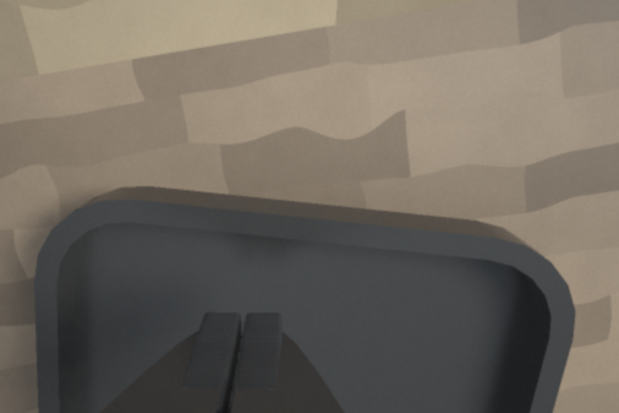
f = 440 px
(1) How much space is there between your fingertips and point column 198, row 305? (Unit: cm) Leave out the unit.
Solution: 3.3
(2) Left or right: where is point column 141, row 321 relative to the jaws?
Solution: left
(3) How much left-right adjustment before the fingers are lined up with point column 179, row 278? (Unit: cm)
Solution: left by 2.3
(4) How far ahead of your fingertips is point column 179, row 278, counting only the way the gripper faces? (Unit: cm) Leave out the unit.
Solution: 2.7
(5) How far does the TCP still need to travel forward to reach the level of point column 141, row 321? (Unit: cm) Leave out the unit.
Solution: 2.8
